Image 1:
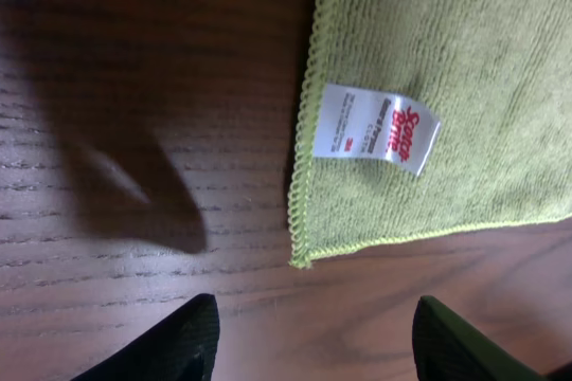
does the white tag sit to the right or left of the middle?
right
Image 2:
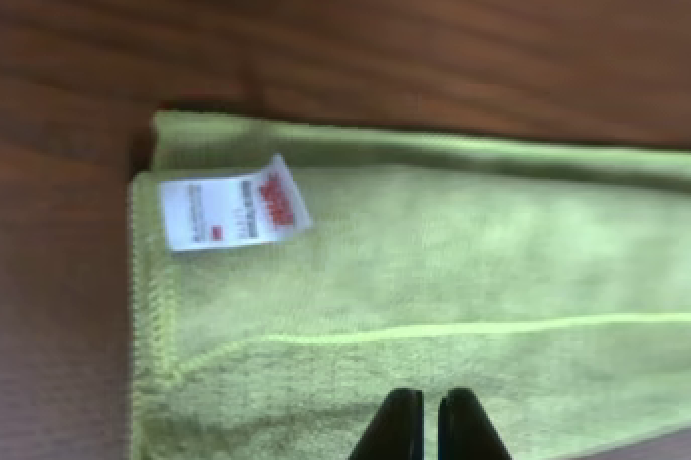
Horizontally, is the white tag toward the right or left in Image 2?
left
